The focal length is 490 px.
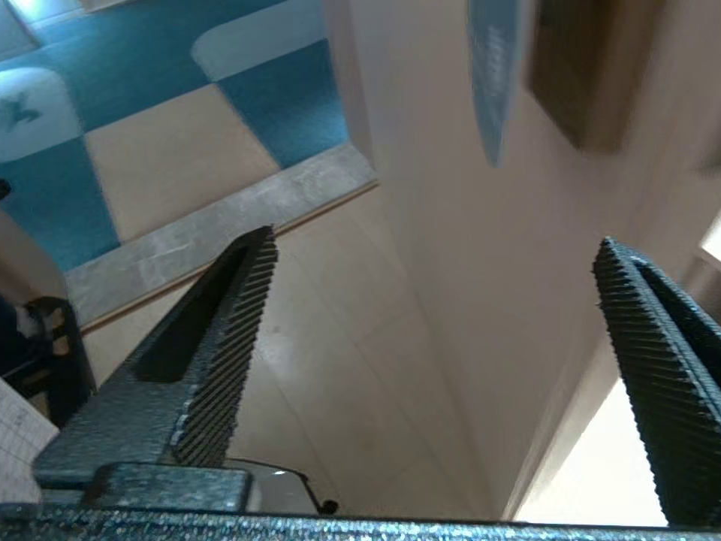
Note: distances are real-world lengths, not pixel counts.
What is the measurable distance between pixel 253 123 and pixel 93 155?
58.6cm

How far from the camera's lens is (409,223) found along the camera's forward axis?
103.8cm

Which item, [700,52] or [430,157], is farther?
[430,157]

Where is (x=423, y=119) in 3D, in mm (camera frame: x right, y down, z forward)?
(89, -212, 678)

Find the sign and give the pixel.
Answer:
(493,68)

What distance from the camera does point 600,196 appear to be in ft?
0.877

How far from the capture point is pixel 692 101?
0.184 metres

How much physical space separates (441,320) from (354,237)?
492mm

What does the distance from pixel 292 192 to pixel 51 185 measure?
34.55 inches

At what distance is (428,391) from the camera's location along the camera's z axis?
1.063m

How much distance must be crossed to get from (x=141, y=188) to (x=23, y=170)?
0.525 metres

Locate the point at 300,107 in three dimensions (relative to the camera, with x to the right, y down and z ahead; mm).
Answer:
(-219, -597, 1803)

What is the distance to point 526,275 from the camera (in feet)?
1.414

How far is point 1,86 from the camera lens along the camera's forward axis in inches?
87.34

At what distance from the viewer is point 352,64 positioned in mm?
1248

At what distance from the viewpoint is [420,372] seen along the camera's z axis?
109.5 cm

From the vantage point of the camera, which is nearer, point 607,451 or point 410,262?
point 607,451

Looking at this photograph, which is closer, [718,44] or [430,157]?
[718,44]
